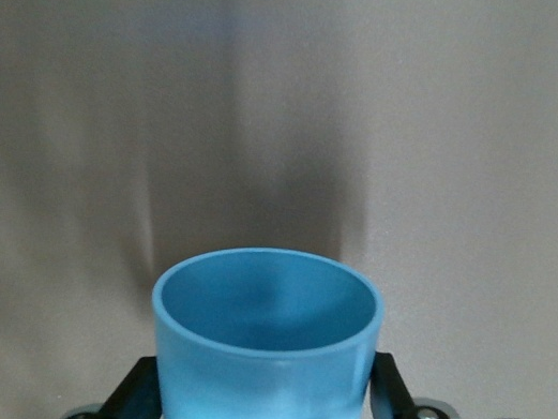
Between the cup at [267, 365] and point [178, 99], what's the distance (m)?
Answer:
0.106 metres
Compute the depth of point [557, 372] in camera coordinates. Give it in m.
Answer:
0.199 metres
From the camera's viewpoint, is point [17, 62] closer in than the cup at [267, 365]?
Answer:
Nope
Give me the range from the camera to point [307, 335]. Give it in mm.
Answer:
177 millimetres
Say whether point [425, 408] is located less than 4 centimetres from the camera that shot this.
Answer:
Nope
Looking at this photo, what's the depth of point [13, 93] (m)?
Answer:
0.159 metres
